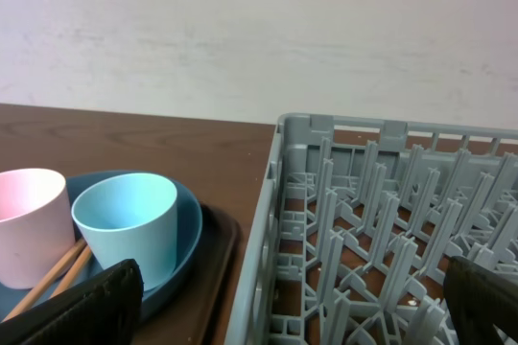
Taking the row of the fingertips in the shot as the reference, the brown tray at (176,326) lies below it.
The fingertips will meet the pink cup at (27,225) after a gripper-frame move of 19 cm left, 6 cm down and 12 cm forward.
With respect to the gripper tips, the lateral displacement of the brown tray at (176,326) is 9 cm left.
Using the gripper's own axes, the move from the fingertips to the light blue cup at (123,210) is 15 cm left, 8 cm down and 17 cm forward.
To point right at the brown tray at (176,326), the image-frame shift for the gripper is down.
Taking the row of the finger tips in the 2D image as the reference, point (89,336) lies below it.
